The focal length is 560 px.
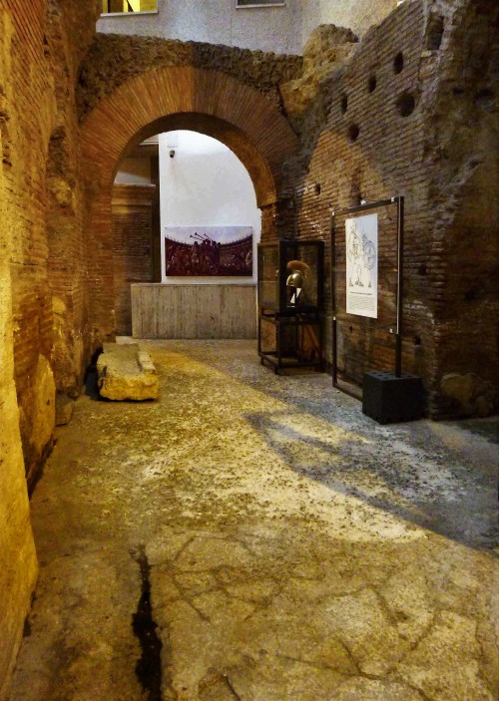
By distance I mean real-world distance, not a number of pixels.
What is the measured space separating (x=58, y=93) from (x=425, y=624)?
18.8ft

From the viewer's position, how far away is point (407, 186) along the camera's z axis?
5141 millimetres

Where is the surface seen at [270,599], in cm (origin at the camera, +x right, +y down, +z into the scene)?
(9, 104, 234)

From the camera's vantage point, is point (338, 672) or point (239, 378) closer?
point (338, 672)

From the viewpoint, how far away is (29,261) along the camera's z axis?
12.1ft

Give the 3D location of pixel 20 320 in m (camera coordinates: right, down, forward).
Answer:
(-1.38, -0.18, 3.40)

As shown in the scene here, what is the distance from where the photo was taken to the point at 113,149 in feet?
25.1

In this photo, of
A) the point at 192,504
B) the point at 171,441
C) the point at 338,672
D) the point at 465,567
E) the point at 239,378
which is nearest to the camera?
the point at 338,672

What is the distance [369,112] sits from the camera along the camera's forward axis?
5797 mm

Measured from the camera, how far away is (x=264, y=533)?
2.94 metres

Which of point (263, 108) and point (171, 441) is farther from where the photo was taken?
point (263, 108)

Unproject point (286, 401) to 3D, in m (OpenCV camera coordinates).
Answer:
(0.39, 0.53, 5.82)

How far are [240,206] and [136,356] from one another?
18.9ft

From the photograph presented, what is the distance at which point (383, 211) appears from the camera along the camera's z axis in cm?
551

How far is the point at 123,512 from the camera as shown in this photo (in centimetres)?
320

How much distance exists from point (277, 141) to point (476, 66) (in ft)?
11.7

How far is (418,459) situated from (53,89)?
4.60m

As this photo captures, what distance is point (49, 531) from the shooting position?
115 inches

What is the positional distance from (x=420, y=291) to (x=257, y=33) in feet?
37.1

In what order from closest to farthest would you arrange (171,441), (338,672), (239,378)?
1. (338,672)
2. (171,441)
3. (239,378)

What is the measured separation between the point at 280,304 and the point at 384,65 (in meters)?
2.95

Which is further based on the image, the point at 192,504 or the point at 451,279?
the point at 451,279

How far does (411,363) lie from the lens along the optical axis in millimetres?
5211
